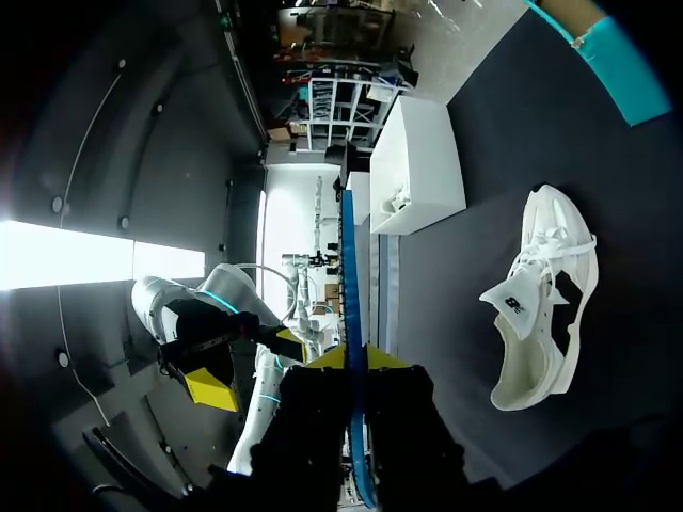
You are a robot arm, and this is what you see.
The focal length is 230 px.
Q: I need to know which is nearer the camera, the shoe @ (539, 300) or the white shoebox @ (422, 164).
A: The shoe, by the look of it.
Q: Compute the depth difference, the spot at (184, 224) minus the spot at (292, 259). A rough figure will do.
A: The gap is 1.1m.
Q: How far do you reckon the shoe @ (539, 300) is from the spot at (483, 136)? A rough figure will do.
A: roughly 0.4m
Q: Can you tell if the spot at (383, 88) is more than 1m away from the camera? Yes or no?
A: yes
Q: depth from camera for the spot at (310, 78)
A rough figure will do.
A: The spot at (310, 78) sits about 2.3m away.
